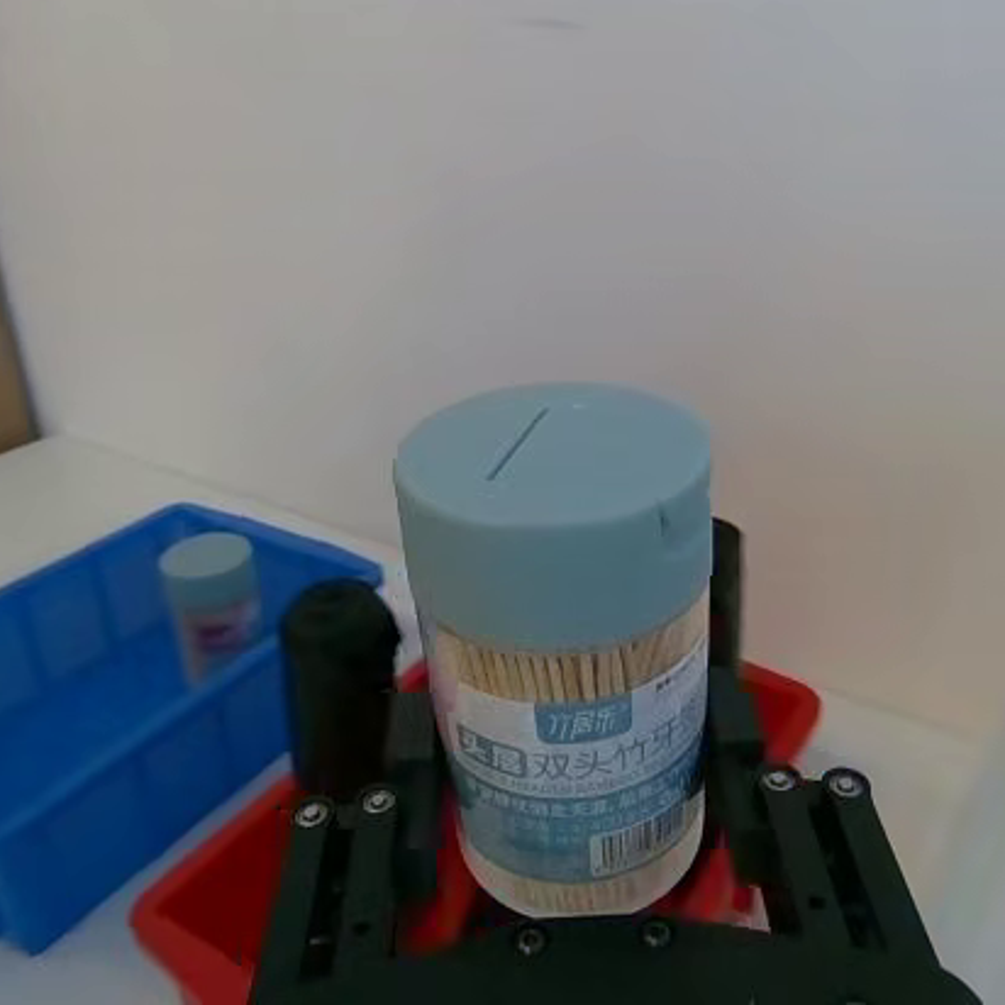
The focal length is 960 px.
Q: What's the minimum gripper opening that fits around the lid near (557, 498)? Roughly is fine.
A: 42 mm.
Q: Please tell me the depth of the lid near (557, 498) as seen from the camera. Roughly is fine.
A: 125 mm.
